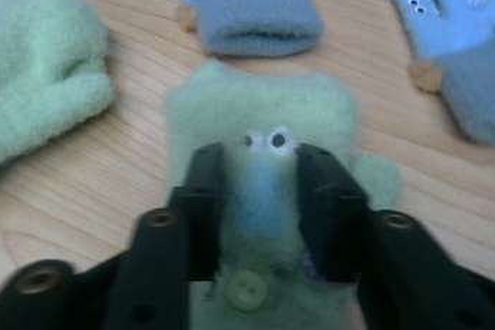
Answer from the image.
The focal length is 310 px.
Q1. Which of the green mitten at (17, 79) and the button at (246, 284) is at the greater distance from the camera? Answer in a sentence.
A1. Seen from the camera, of the green mitten at (17, 79) and the button at (246, 284) the further one is the green mitten.

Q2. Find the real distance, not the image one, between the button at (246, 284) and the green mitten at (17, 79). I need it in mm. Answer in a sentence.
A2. The straight-line distance between the button at (246, 284) and the green mitten at (17, 79) is 117 millimetres.

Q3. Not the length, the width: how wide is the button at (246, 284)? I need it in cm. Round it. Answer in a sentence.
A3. The true width of the button at (246, 284) is 1 centimetre.

